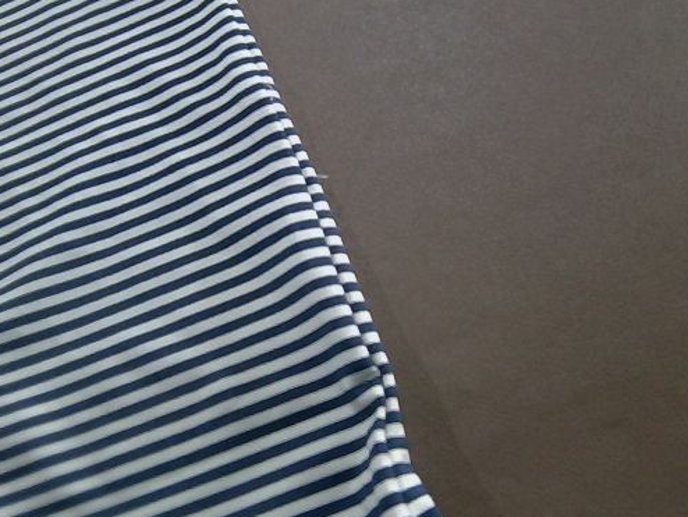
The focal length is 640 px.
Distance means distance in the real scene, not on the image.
The distance from point (539, 59) to point (20, 216) is 18 cm.
The distance from point (149, 494) to point (432, 0) is 17 cm.
The distance from point (254, 507) to point (10, 89) is 17 cm.
Seen from the camera, point (149, 494) lies at a depth of 18 cm.
By my estimate, point (432, 0) is 21 cm from the camera.
